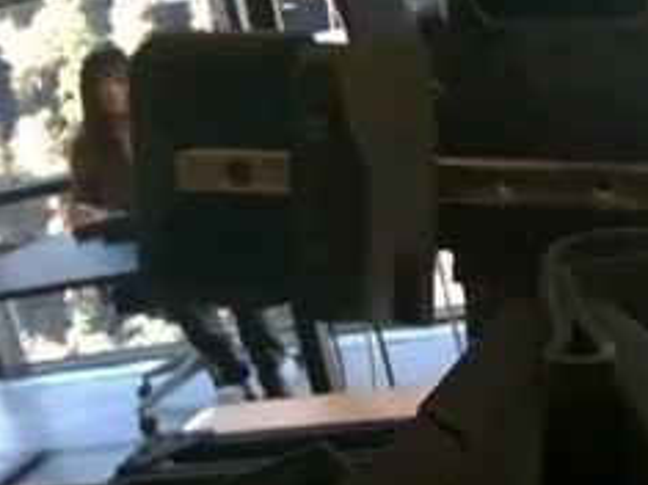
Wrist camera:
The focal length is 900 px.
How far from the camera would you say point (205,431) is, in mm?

836

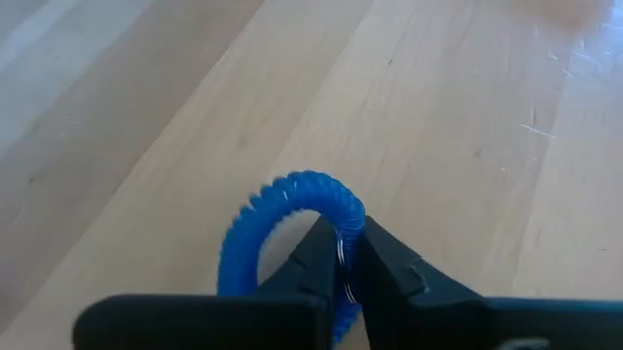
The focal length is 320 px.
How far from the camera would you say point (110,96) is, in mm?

107

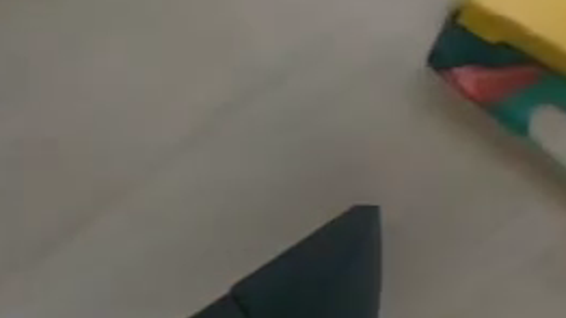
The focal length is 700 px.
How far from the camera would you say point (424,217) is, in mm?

116

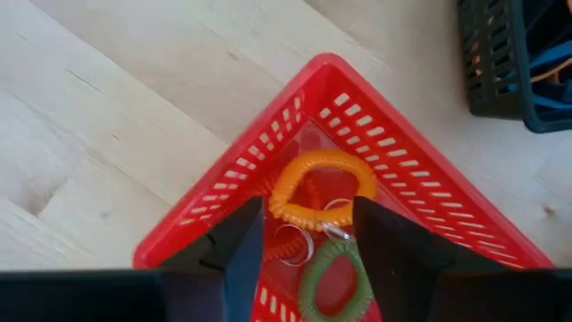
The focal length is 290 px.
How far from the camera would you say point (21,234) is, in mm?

159

